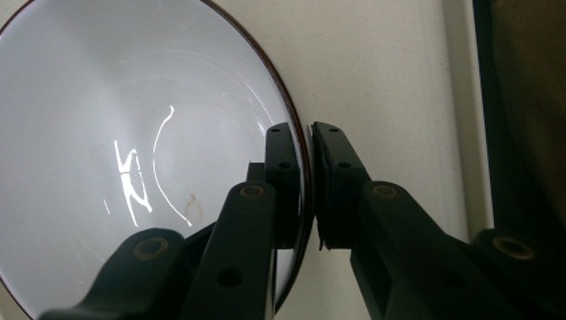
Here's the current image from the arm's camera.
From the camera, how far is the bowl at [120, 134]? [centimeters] 15.2 centimeters
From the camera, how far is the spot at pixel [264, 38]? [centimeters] 13.8 centimeters
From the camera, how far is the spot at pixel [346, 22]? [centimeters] 13.3 centimeters
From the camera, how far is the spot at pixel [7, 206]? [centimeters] 14.3 centimeters
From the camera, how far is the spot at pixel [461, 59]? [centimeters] 12.9 centimeters
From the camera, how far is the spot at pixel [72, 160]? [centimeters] 15.2 centimeters
